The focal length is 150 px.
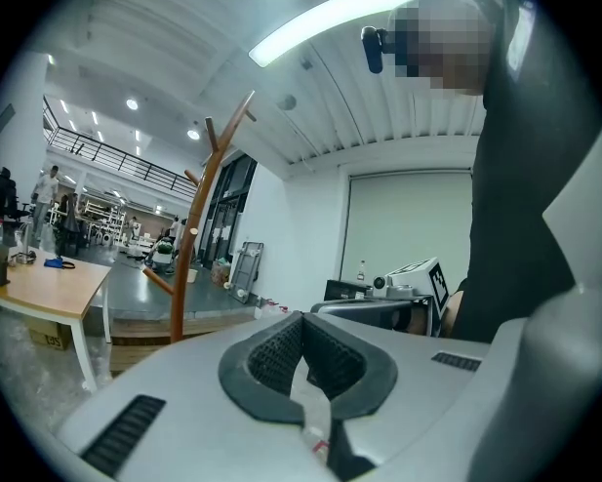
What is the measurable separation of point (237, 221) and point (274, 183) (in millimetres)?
1645

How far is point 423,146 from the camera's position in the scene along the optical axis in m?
1.348

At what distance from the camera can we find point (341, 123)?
154.9 cm

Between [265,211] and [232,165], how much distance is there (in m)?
3.607

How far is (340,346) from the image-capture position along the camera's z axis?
0.069m

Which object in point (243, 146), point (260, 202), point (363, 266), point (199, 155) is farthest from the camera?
point (199, 155)

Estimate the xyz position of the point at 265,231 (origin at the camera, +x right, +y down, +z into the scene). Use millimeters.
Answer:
(-634, -169, 2609)

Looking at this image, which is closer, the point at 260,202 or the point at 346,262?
the point at 346,262

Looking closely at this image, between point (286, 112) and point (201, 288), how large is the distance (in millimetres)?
3195

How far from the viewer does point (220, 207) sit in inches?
179.36

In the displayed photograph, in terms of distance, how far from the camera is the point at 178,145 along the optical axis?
13.063ft

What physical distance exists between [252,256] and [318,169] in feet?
6.193

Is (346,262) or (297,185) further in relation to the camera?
(297,185)

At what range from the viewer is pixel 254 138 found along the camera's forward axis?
1863 millimetres

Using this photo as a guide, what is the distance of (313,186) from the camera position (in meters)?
2.278

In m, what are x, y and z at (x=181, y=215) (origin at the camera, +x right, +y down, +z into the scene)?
(-4.519, -0.991, 4.660)

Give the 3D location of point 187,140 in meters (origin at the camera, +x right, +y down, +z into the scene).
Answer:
(-3.979, -3.541, 3.822)

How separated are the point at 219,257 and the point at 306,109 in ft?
13.142

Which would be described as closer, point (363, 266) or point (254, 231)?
point (363, 266)

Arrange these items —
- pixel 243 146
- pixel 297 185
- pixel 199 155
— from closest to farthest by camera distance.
pixel 243 146
pixel 297 185
pixel 199 155

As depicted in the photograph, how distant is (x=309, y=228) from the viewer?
84.11 inches

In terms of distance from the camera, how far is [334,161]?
2.055m

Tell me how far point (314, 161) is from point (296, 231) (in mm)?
1220
